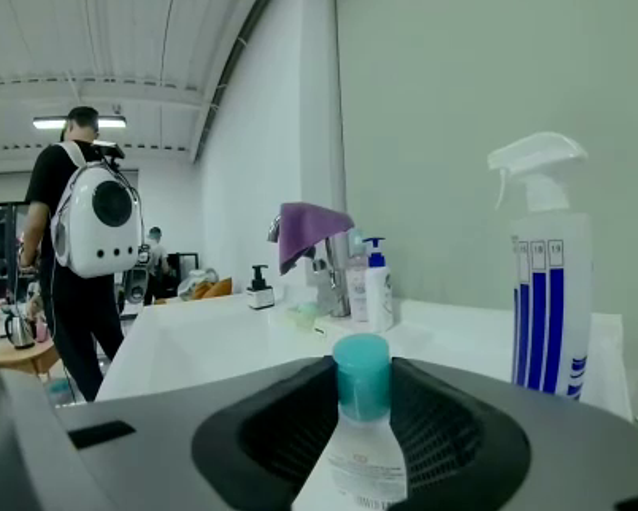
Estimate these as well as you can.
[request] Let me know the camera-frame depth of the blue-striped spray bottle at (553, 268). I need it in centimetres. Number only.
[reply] 10.9
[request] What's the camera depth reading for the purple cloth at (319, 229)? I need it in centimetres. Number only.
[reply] 51.1
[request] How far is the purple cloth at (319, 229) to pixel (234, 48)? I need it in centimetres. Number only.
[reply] 232.1
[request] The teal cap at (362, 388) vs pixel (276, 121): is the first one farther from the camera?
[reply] No.
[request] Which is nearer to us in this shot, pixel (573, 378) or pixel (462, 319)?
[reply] pixel (573, 378)
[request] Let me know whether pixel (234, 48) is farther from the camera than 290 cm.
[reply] No.
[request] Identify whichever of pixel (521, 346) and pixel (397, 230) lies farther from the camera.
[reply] pixel (397, 230)
